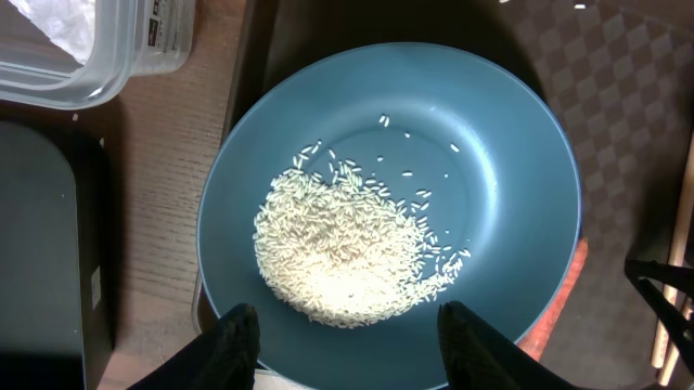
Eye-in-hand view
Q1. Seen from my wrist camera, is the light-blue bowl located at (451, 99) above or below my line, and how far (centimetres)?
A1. Up by 3.5cm

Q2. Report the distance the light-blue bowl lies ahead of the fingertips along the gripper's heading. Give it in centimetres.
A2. Approximately 12.5cm

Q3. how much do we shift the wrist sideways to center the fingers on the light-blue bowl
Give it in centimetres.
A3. Right by 5.6cm

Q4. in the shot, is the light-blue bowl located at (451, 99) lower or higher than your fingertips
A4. Higher

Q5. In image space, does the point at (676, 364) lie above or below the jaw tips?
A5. Below

